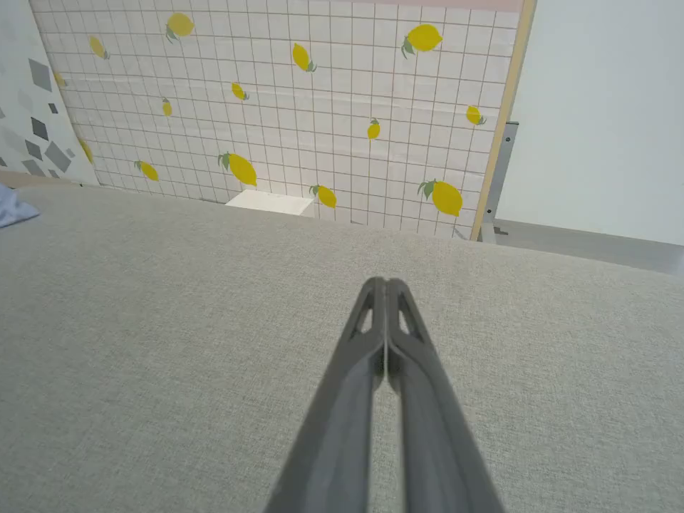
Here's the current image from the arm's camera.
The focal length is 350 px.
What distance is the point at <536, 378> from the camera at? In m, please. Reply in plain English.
0.255m, roughly.
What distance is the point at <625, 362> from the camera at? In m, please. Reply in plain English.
0.269m, roughly.
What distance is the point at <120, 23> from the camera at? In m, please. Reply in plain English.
0.912m, roughly.
